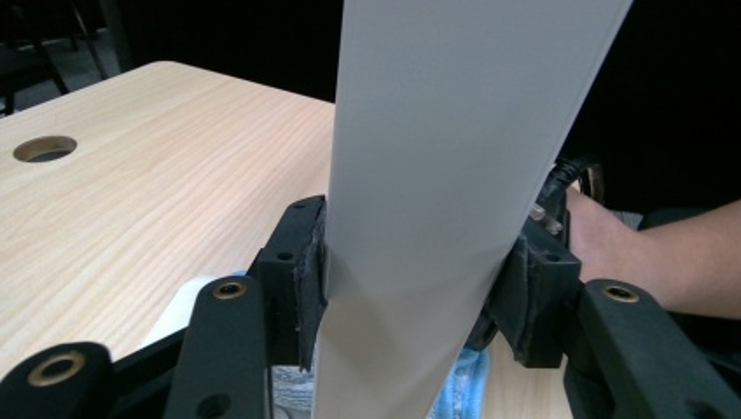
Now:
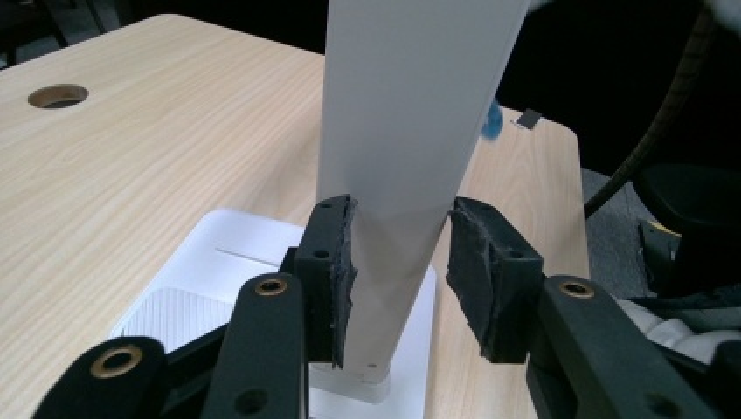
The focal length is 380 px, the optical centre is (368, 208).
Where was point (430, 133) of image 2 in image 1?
[438, 230]
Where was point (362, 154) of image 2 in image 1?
[359, 250]
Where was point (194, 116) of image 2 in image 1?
[186, 166]
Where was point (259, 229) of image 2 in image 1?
hidden
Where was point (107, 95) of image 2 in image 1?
[96, 146]
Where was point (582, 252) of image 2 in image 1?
hidden
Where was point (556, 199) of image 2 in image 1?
hidden
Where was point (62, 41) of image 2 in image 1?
[60, 85]
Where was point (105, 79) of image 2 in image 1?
[95, 129]
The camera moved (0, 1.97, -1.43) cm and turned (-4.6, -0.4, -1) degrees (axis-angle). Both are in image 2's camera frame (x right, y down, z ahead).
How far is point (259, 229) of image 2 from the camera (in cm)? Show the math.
In image 1: hidden, so can't triangulate
Depth: about 28.4 cm
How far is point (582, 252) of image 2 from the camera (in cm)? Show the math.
In image 1: hidden, so can't triangulate
Depth: about 31.6 cm
